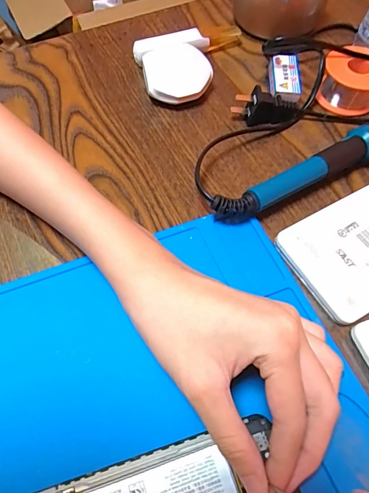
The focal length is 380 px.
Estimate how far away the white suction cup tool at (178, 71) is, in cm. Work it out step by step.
Edges: (136, 63), (210, 63)
Physical size across the view ≈ 6.6 cm
Size in the image = 210 − 136 = 74 px
Distance = focal length × physical size / size in the image = 380 × 6.6 / 74 = 33.9 cm
